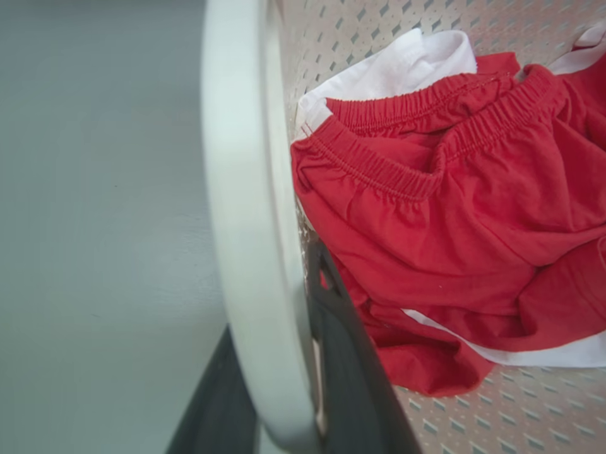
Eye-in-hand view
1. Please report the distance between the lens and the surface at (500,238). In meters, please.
0.164m
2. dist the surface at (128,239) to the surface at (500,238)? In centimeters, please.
23.1cm
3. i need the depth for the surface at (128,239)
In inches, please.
8.3in
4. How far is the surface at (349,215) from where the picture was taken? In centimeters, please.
16.2cm
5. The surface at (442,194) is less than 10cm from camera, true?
No
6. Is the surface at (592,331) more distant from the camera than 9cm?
Yes
